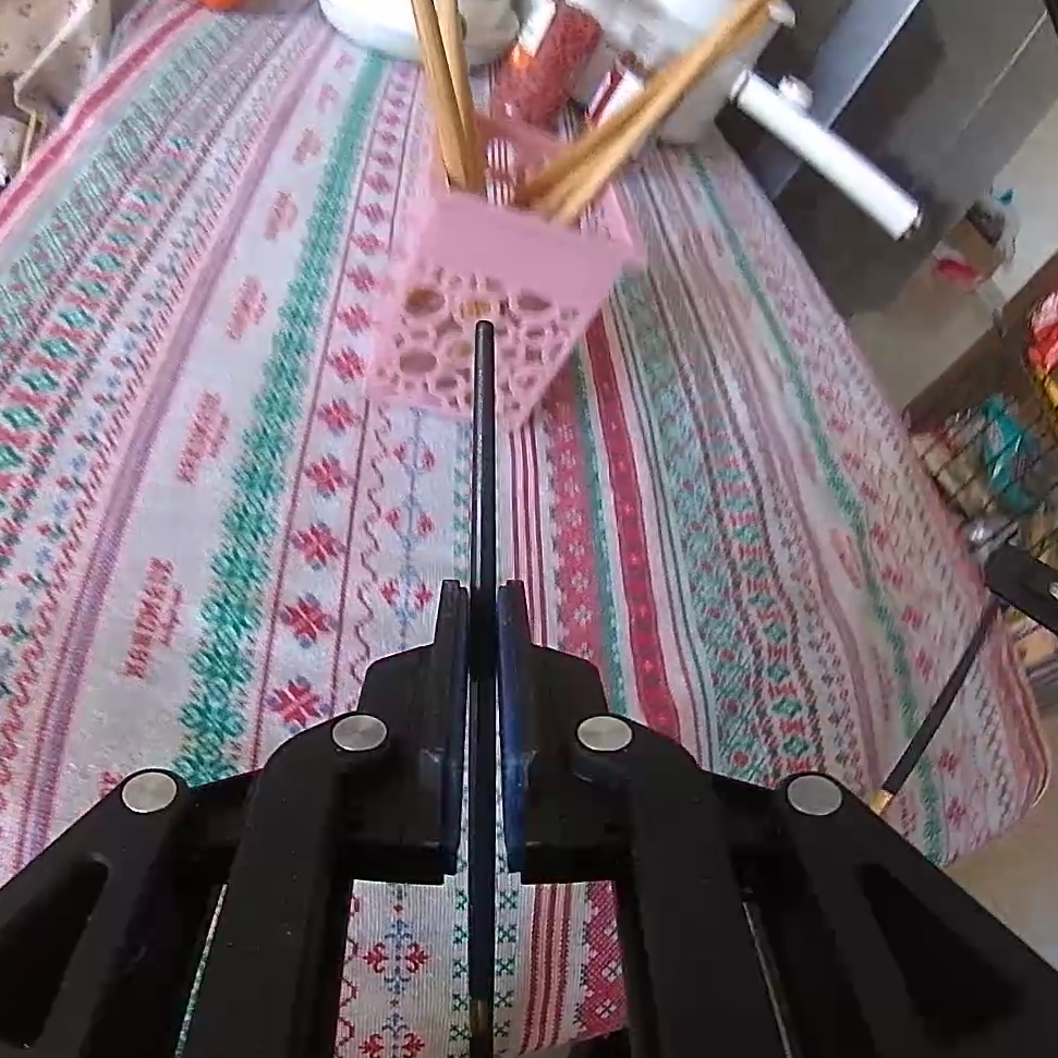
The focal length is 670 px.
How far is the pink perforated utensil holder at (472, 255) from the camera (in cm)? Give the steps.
Real size ≈ 7.4 cm
Edge pixels: (395, 246), (601, 303)
Size in pixels = √((601 - 395)² + (303 - 246)²) = 214 px
Depth = focal length · real size / size in pixels = 670 · 7.4 / 214 = 23.2 cm
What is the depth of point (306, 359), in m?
0.266
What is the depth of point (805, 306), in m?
0.491
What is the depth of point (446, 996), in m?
0.139
